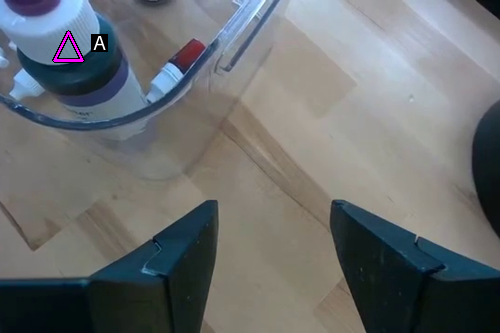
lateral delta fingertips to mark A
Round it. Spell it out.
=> Left by seven centimetres.
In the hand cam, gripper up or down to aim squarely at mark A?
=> Up.
